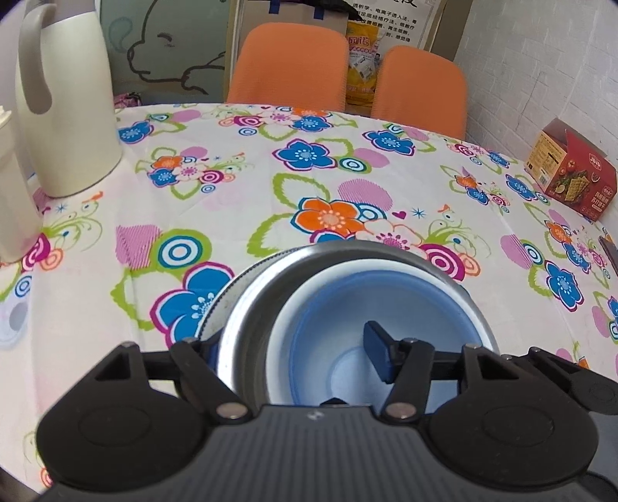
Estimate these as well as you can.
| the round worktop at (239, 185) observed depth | 0.293 m |
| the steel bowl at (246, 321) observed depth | 0.117 m |
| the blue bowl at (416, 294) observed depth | 0.148 m |
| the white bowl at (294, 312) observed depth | 0.122 m |
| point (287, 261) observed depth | 0.145 m |
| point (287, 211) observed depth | 0.277 m |
